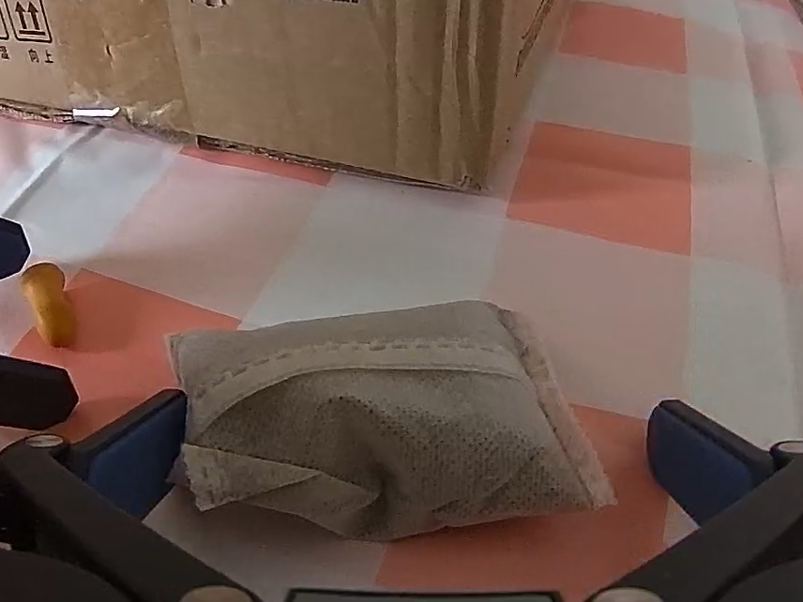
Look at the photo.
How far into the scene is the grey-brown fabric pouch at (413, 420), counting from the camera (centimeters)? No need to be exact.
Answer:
12 cm.
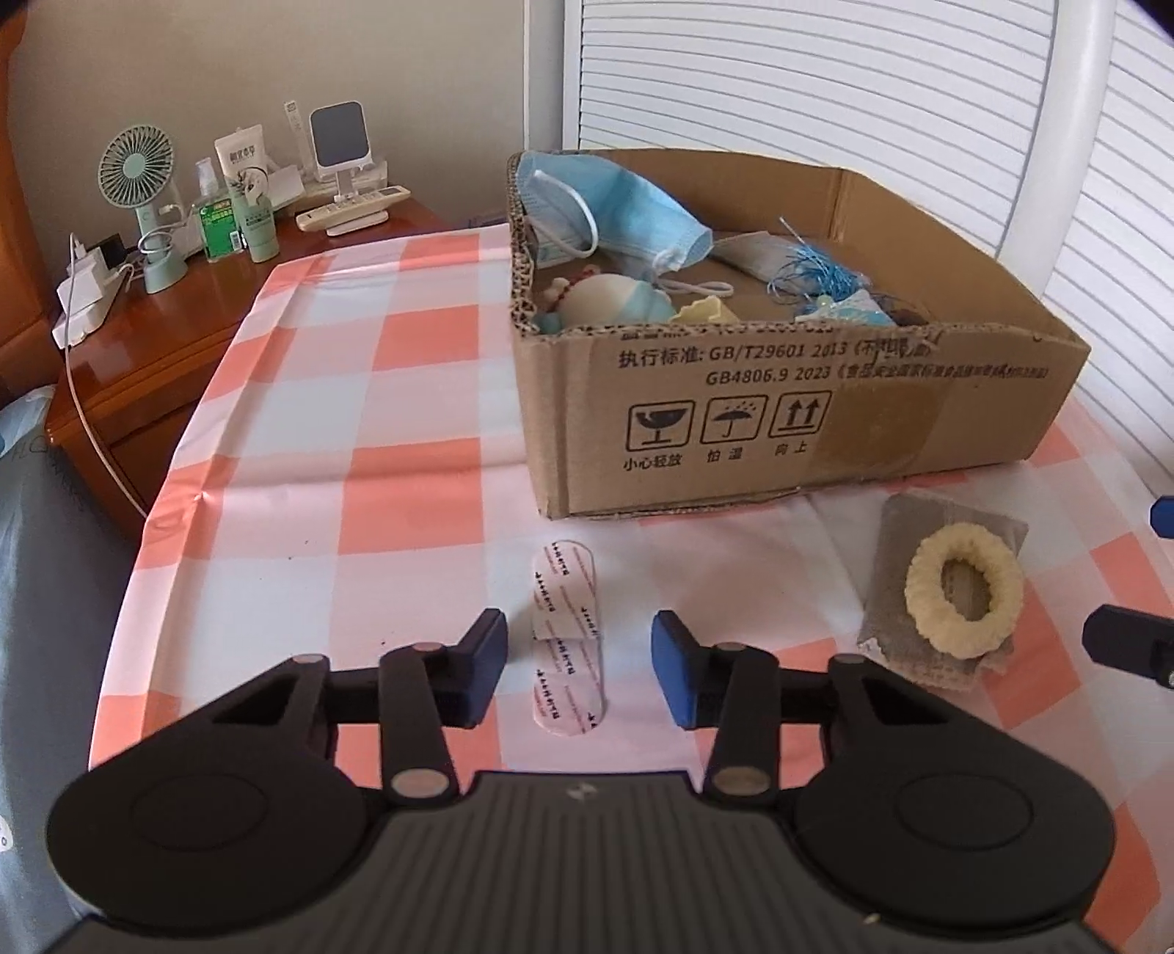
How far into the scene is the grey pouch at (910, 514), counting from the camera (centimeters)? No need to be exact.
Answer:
20 cm.
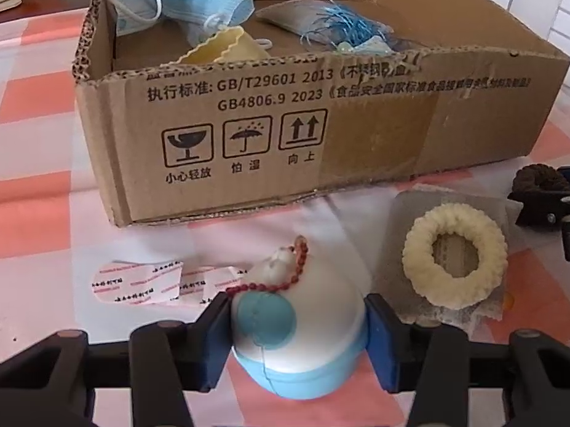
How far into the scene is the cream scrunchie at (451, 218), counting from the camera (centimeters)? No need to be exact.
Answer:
18 cm.
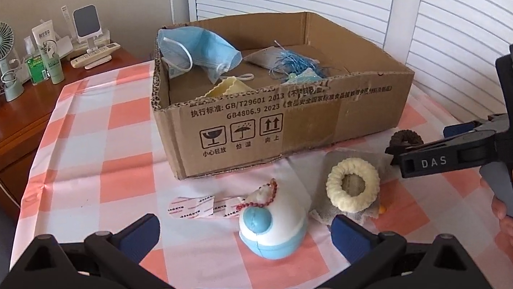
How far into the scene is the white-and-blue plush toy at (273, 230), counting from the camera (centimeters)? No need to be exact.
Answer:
16 cm.
